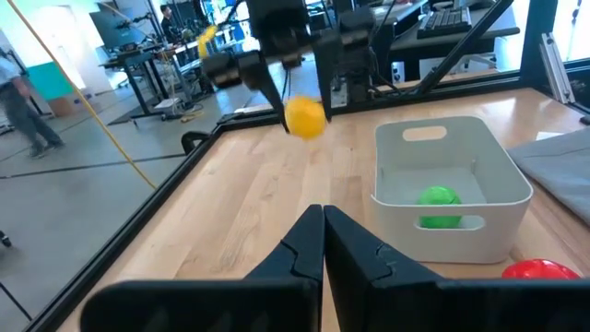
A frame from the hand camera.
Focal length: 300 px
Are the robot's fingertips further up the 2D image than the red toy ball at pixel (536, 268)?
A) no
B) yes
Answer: B)
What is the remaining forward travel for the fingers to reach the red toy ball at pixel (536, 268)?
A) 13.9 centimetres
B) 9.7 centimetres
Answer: B)
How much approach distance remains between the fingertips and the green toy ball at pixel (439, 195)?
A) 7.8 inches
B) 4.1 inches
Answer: A)
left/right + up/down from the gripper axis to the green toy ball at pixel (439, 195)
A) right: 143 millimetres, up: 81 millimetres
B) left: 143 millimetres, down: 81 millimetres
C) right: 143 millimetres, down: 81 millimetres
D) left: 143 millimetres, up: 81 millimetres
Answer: C)
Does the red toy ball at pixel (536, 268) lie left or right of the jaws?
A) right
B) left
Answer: A)
